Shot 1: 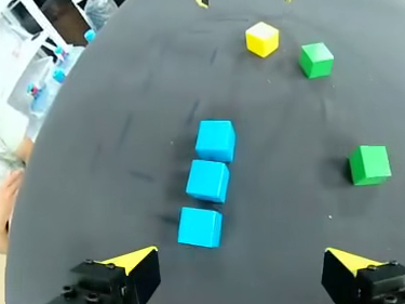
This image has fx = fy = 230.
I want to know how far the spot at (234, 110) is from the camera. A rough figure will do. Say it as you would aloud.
Twenty-five centimetres
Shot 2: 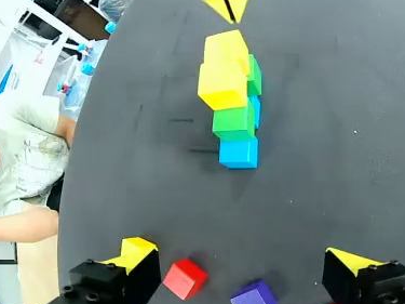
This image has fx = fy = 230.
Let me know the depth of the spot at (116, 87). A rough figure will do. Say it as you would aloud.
Thirty-seven centimetres
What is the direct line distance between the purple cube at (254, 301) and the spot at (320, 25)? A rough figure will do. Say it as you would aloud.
Thirty-two centimetres
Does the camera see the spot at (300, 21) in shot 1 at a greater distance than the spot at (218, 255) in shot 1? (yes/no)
Yes
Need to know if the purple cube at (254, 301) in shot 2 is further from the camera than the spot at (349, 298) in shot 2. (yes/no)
Yes
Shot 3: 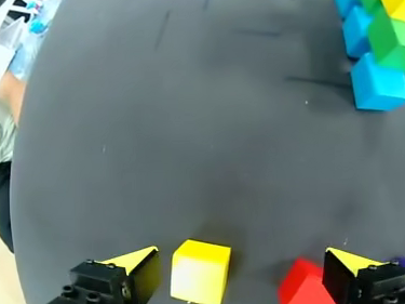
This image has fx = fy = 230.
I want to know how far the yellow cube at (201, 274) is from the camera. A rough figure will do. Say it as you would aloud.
Eleven centimetres
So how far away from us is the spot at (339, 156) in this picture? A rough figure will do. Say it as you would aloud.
Thirteen centimetres
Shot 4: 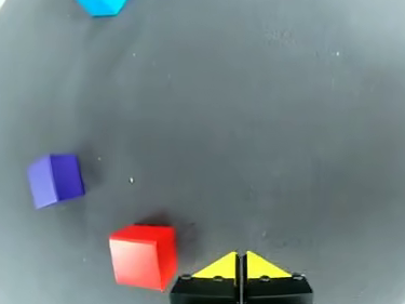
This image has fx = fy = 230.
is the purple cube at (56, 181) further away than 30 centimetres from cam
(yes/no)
No
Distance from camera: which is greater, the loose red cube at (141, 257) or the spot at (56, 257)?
The spot at (56, 257)
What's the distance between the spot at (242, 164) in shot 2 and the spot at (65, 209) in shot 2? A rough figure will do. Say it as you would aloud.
Thirty-five centimetres
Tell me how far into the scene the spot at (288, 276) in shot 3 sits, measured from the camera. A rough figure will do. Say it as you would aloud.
Thirteen centimetres
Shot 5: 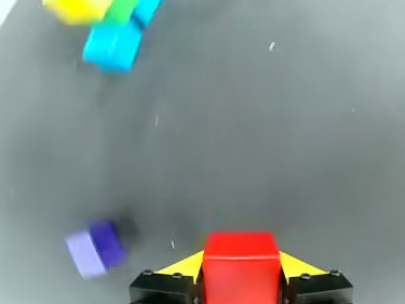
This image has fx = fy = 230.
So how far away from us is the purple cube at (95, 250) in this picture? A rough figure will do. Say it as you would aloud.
Thirteen centimetres
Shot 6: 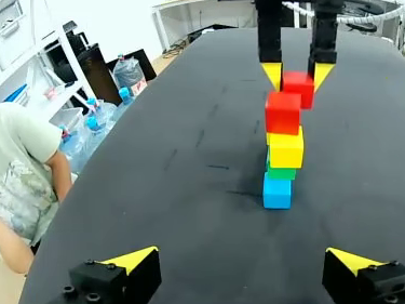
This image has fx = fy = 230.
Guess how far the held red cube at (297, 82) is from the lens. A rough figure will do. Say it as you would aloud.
Twenty centimetres
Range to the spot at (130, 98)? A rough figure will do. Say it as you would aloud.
One hundred twenty-nine centimetres
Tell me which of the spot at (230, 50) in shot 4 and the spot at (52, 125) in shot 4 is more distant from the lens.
The spot at (52, 125) in shot 4
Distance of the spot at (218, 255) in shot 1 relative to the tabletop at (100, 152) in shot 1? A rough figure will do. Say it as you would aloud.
Nineteen centimetres
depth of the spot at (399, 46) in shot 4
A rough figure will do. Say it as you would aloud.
Eleven centimetres
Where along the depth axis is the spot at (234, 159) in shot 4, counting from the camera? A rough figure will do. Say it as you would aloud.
Thirteen centimetres
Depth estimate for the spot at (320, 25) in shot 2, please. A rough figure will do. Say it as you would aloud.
Twenty-three centimetres
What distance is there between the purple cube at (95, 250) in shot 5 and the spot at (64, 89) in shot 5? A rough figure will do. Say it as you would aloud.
Fourteen centimetres
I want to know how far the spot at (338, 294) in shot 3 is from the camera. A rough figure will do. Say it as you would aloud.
Seven centimetres
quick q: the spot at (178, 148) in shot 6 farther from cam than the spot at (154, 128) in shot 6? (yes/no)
No
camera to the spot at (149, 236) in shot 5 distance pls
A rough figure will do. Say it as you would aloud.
Sixteen centimetres
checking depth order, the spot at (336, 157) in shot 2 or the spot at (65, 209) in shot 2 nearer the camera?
The spot at (336, 157) in shot 2
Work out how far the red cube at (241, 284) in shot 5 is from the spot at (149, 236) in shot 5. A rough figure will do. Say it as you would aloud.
Nine centimetres
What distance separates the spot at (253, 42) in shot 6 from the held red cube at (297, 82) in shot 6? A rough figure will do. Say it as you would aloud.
Fifty centimetres
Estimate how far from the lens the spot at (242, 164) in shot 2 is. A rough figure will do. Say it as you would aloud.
Twenty-one centimetres
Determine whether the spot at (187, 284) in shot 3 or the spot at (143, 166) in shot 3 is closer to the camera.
The spot at (187, 284) in shot 3
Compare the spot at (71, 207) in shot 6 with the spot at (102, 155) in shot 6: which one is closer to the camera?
The spot at (71, 207) in shot 6
